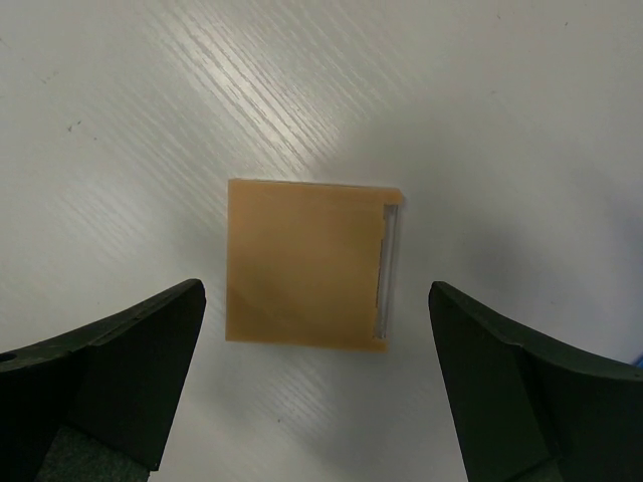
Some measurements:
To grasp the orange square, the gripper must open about 6.8 cm.
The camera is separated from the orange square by 15.7 cm.
